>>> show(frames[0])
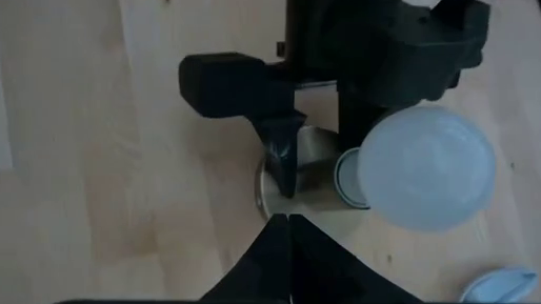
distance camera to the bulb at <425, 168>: 149 mm
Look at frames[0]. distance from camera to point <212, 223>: 259 mm
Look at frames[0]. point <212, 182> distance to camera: 264 mm
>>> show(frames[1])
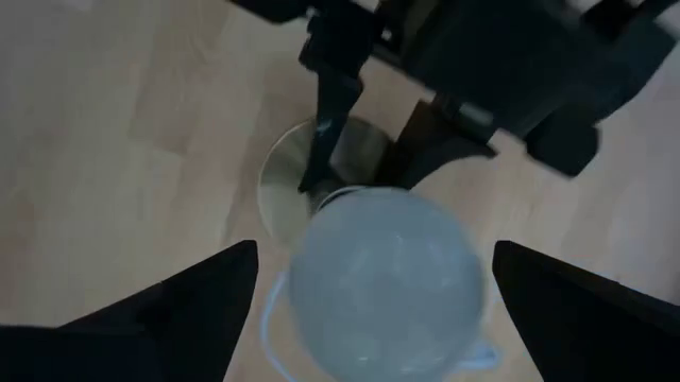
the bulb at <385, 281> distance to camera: 89 mm
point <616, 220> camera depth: 338 mm
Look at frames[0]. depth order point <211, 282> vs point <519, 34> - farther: point <519, 34>
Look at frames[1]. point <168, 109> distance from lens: 257 mm
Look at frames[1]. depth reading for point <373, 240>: 92 mm
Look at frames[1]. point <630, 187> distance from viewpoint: 335 mm
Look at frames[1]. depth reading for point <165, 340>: 62 mm
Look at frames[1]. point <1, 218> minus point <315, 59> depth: 111 mm
